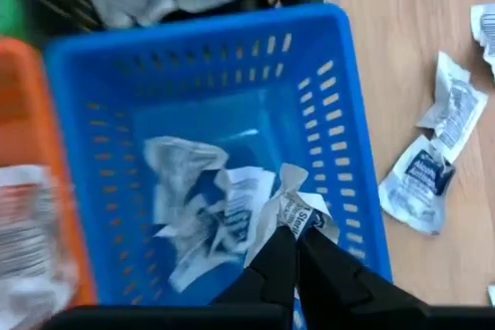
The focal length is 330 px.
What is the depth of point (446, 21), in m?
0.191
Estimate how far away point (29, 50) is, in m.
0.113
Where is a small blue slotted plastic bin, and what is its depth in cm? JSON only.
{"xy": [237, 81], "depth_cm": 16.7}
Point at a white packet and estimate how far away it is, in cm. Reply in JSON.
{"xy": [412, 190], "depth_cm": 18.7}
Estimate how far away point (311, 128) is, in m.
0.168
